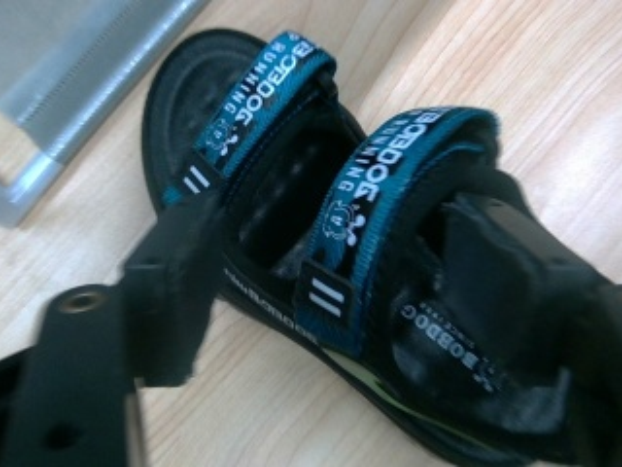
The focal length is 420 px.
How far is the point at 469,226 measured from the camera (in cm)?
9.3

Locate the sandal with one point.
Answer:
(319, 213)

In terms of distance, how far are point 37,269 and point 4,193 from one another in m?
0.034

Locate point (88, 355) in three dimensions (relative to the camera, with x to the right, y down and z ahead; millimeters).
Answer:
(-33, 18, 61)

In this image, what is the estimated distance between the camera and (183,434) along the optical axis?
0.556 ft

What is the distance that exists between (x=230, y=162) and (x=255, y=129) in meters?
0.012

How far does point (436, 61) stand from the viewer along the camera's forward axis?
7.19 inches

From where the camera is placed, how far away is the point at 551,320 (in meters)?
0.075

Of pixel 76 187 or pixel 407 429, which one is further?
pixel 76 187

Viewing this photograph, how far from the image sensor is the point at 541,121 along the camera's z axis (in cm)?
17.8

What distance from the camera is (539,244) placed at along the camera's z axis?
0.081 metres

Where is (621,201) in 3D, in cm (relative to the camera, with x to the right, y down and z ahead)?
(12.7, -1.3, 17.4)

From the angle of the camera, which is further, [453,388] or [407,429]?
[407,429]

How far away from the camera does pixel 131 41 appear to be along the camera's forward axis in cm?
18.8

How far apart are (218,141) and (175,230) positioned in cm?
4.7

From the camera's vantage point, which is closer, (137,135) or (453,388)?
(453,388)

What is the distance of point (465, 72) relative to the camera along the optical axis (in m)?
0.182

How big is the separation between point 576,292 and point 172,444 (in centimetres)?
15.9
